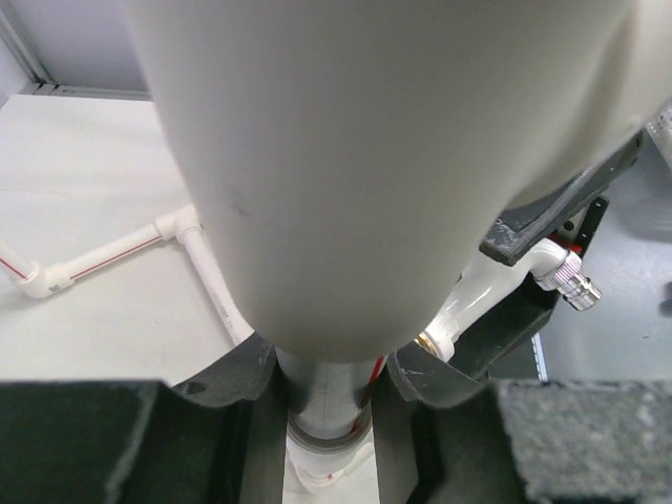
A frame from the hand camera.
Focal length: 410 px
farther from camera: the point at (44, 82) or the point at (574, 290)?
the point at (44, 82)
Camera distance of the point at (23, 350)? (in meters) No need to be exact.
0.47 metres
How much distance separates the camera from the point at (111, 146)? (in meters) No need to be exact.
0.66 metres
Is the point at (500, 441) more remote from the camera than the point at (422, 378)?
no
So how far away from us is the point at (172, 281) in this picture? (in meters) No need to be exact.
0.52 metres
